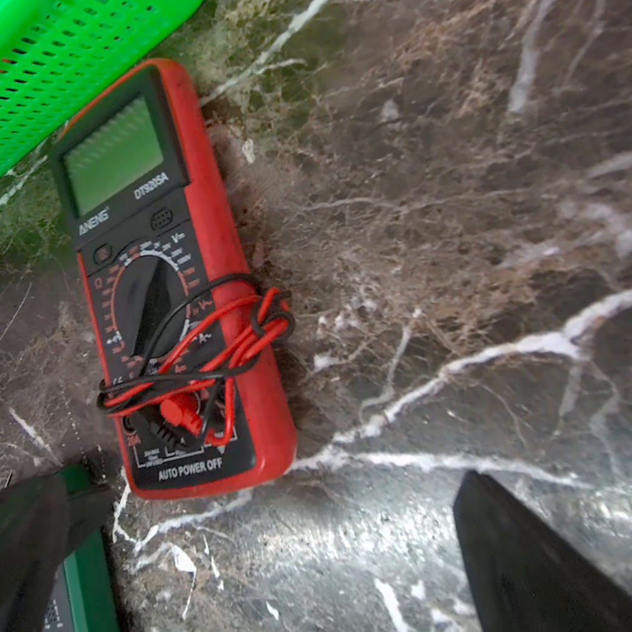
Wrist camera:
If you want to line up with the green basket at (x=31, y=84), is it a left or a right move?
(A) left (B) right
(A)
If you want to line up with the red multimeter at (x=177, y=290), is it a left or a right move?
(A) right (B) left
(B)
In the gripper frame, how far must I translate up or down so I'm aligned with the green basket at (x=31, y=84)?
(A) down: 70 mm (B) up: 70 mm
(B)
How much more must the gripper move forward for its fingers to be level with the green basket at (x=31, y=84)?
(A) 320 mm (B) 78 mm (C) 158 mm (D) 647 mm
(C)
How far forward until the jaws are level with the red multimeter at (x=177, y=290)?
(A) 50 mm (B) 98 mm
(B)
